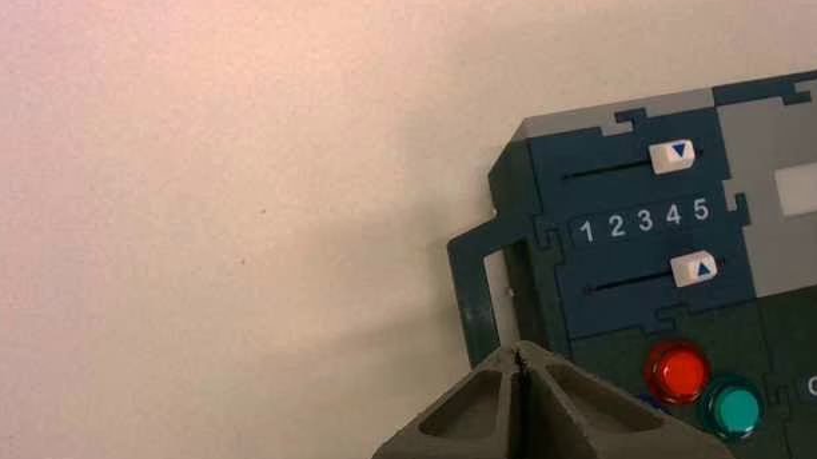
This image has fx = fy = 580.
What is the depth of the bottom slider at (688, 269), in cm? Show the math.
Real span ~ 2.0 cm
Endpoints: (673, 274), (716, 262)
Span in the image = sqrt((716 - 673)**2 + (274 - 262)**2) = 45 px
Depth = focal length * real span / span in the image = 580 * 2.0 / 45 = 25.8 cm
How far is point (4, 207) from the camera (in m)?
0.331
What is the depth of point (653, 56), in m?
0.380
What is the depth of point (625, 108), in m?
0.286
